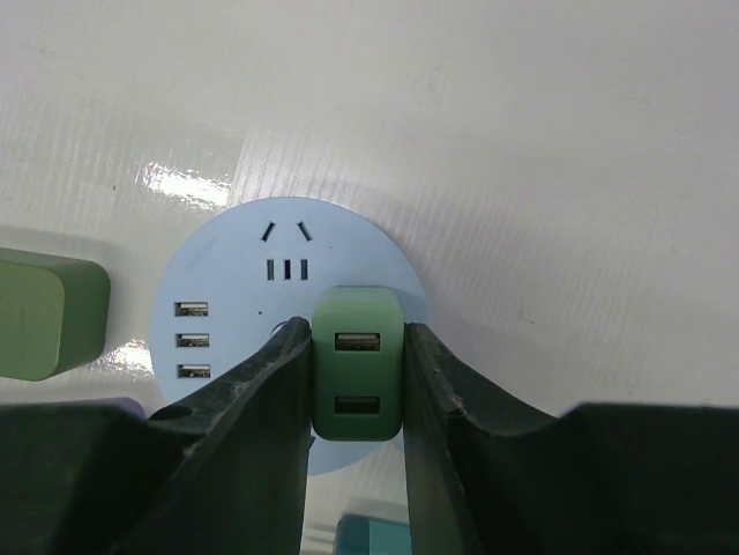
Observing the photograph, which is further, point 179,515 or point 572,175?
point 572,175

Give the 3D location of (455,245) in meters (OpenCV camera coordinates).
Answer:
(0.037, -0.012, 0.187)

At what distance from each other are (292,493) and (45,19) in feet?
0.663

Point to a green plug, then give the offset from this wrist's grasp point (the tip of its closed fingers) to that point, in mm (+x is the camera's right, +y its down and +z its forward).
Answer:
[358,361], offset (0, 5, -25)

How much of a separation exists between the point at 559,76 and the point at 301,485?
0.577 ft

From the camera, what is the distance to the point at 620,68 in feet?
0.590

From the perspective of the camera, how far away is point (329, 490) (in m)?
0.198

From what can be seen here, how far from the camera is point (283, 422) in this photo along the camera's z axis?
0.320 feet

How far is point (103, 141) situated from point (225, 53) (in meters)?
0.062

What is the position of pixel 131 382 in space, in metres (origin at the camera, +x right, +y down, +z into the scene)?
(-0.101, 0.047, 0.194)

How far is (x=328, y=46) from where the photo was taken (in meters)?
0.180

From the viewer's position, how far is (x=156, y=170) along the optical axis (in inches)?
7.27

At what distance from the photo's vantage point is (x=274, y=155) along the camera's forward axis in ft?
0.603

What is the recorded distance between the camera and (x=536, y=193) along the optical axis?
0.185 meters

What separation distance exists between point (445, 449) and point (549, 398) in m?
0.138

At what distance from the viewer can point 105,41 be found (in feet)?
0.589

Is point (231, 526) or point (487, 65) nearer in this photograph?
point (231, 526)

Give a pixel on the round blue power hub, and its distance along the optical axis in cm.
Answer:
[231,289], 17.1 cm
